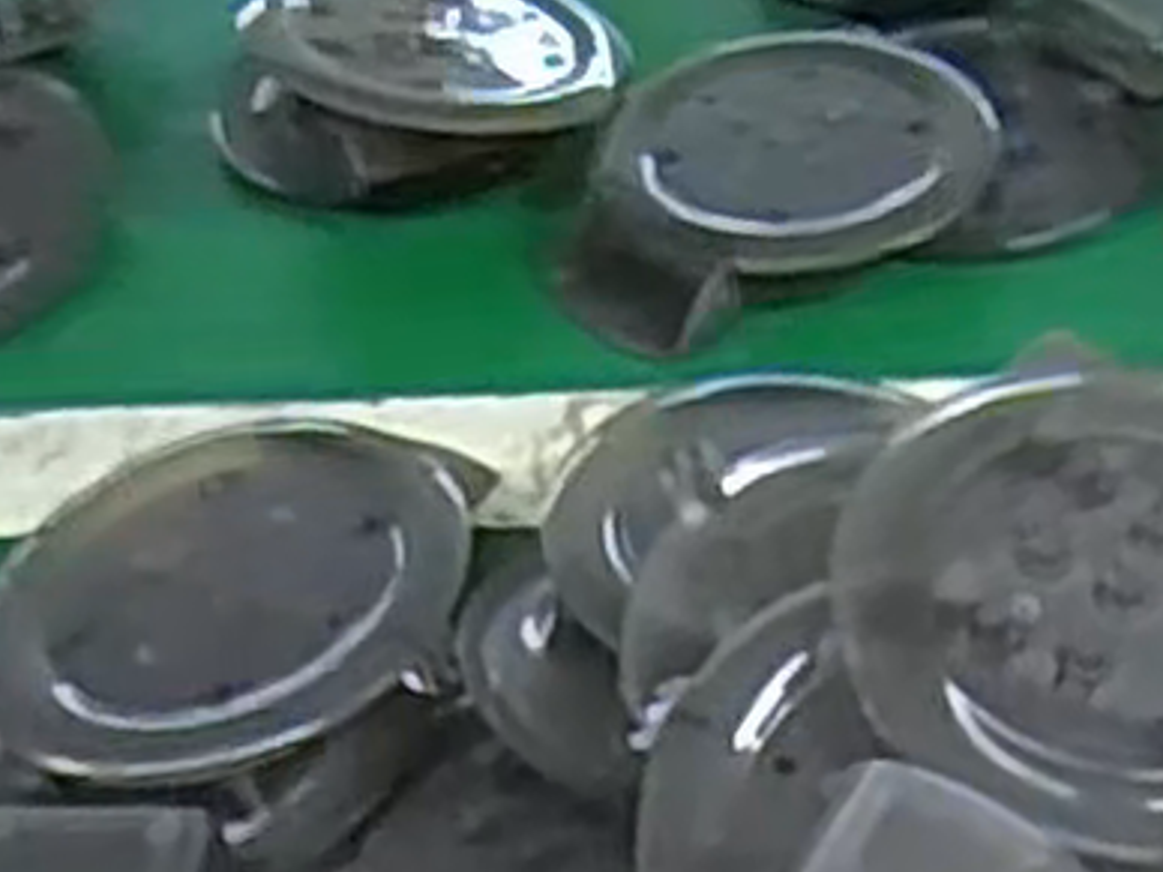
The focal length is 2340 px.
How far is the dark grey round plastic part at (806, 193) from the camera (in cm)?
53.0
